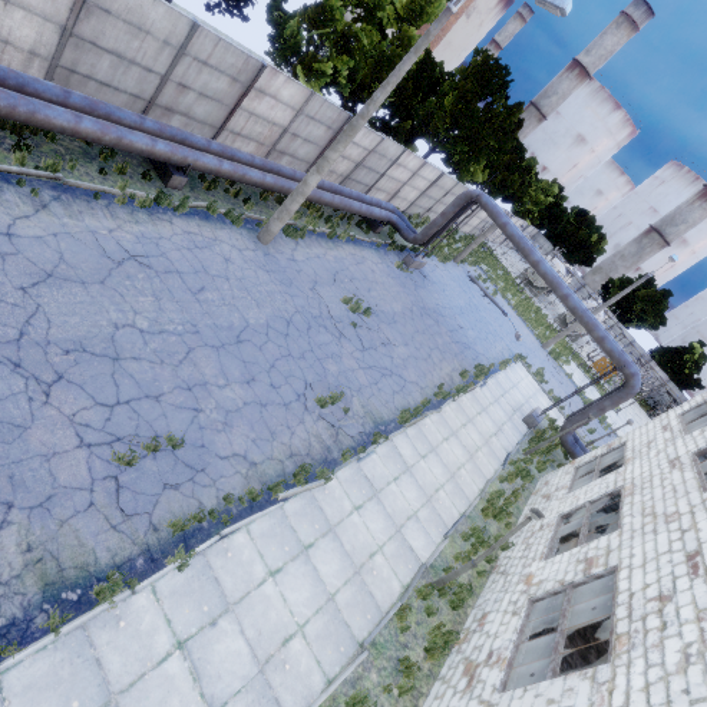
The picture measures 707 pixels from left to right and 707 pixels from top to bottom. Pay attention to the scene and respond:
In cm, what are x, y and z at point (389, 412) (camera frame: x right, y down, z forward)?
(113, 184, 1468)

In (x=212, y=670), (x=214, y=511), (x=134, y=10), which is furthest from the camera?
(x=134, y=10)

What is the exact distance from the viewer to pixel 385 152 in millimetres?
24288

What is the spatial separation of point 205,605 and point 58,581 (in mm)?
2205

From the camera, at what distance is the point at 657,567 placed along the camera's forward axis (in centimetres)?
848

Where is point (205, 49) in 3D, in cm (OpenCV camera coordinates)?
(-454, -935, 1367)

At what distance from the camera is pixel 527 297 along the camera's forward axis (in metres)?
43.3

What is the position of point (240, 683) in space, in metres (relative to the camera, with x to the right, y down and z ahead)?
(-1.71, 4.94, 7.04)

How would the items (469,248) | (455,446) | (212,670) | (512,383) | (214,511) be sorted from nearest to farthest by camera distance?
(212,670), (214,511), (455,446), (512,383), (469,248)

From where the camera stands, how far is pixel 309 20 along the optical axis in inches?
709

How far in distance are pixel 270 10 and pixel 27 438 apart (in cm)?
1957

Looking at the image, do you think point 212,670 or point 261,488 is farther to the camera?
point 261,488

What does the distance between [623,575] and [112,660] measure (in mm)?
8726

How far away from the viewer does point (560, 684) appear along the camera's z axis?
285 inches

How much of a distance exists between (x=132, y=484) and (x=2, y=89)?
862 centimetres

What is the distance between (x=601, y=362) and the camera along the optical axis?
134ft

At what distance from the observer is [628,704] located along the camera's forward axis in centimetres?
608

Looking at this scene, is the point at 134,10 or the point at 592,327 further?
the point at 592,327

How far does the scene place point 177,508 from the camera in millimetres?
7973

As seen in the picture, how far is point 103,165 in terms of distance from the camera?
39.9 feet

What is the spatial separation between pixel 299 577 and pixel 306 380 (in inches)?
204

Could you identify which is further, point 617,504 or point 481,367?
point 481,367

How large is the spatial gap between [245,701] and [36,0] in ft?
49.9
